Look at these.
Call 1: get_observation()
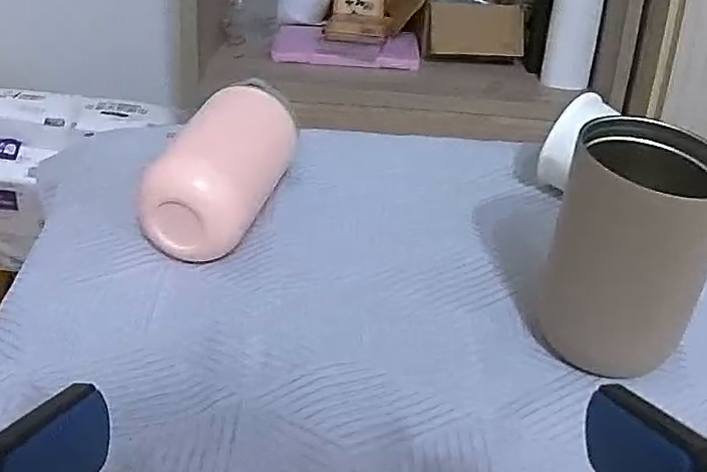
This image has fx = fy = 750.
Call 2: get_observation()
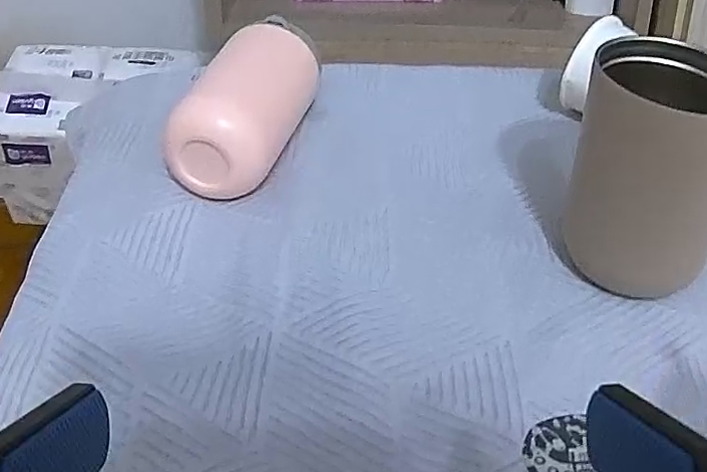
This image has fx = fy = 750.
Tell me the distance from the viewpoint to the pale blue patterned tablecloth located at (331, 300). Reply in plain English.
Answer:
Its depth is about 32.8 cm.
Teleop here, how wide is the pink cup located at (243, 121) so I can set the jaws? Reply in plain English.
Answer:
That'd be about 5.9 cm.
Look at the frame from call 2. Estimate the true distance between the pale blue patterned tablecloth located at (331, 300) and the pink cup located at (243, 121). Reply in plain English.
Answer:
Roughly 10.0 cm.
